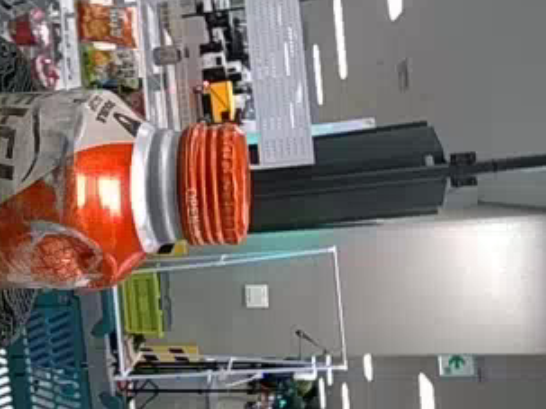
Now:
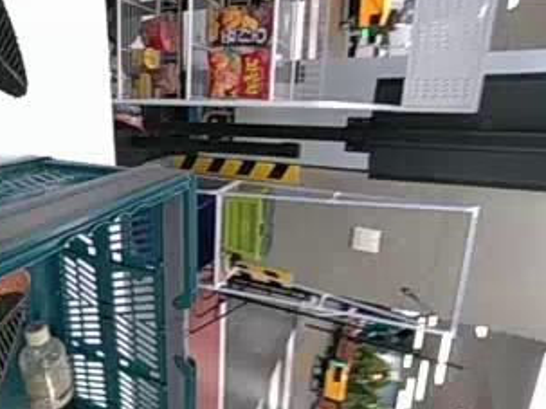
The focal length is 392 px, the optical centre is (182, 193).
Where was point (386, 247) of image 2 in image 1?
[274, 299]
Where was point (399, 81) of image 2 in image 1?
[254, 147]
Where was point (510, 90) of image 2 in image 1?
[333, 145]
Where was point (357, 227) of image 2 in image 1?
[247, 286]
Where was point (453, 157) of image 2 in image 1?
[307, 201]
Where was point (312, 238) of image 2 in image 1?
[209, 305]
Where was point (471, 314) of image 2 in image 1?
[354, 343]
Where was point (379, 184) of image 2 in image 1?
[257, 242]
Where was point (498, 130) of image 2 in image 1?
[332, 174]
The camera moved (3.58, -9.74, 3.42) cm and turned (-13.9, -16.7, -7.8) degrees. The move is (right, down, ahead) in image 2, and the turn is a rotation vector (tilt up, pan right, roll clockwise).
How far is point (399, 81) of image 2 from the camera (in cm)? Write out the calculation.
Match in image 1: (254, 147)
Lens distortion: small
With the camera's turn undone = (254, 147) rotated by (13.9, 16.7, 7.8) degrees = (406, 55)
Parallax in y = 55 − 81 = -26 px
Pixels from centre = 55 − 193 = -138 px
Depth = (focal length × move down − pixels from centre × move ahead) / parallax = (392 × (-9.74) − (-138) × 3.42) / (-26) = (-3818.08 − (-471.96)) / (-26) = -3346.12 / (-26) = 128.7 cm
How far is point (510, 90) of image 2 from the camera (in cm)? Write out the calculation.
Match in image 1: (333, 145)
Lens distortion: too large to triangulate
Depth by eye ≈ 113.2 cm
